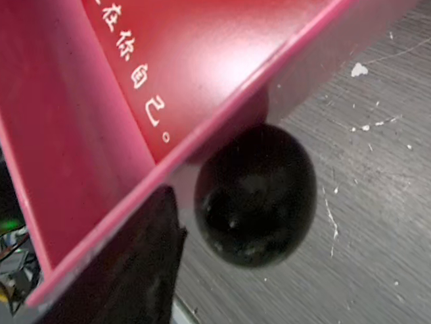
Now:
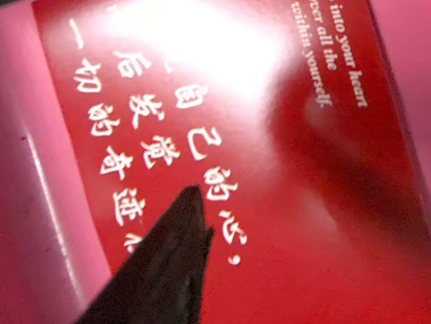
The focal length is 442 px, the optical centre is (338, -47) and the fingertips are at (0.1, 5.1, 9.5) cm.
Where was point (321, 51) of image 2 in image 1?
out of view
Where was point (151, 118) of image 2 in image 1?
out of view
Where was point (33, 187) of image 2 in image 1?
[58, 12]
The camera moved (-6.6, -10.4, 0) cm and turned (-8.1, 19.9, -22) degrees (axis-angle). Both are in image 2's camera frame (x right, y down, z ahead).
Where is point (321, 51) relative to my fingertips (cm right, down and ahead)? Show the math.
Same point in image 1: out of view, so can't triangulate
Depth ~ 9.5 cm
Right of the camera = (x - centre x) * depth / focal length = (321 - 338) * 9.5 / 442 = -0.4 cm
Down from the camera = (y - centre y) * depth / focal length = (51 - (-47)) * 9.5 / 442 = 2.1 cm
From the fingertips = (right, down, depth) - fingertips = (-0.4, 2.1, 9.5) - (0.1, 5.1, 9.5) = (-0.5, -3.0, 0.0) cm
Would the fingertips close on that exact spot? no
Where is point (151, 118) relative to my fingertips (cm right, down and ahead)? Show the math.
Same point in image 1: out of view, so can't triangulate
Depth ~ 9.8 cm
Right of the camera ~ -4.1 cm
Down from the camera ~ 3.4 cm
From the fingertips = (right, down, depth) - fingertips = (-4.1, 3.4, 9.8) - (0.1, 5.1, 9.5) = (-4.2, -1.7, 0.3) cm
Would the fingertips close on that exact spot? maybe
